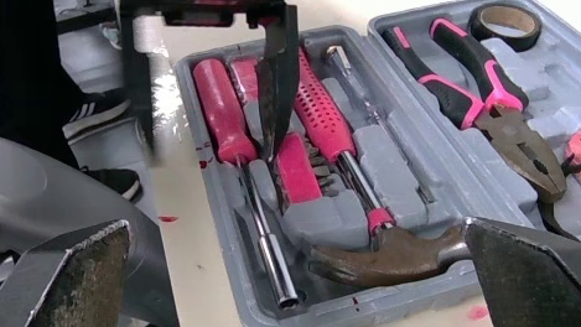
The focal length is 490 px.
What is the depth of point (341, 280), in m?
0.20
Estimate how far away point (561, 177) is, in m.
0.22
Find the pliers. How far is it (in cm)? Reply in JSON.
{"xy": [493, 113], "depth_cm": 25.8}
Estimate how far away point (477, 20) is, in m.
0.31
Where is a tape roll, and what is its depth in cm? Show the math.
Location: (493, 20)
Edges: (470, 15), (539, 35)
Size in the image = sqrt((539 - 470)^2 + (35 - 15)^2) = 72 px
Physical size: about 4.4 cm
Depth = focal length * physical size / size in the image = 490 * 4.4 / 72 = 29.9 cm
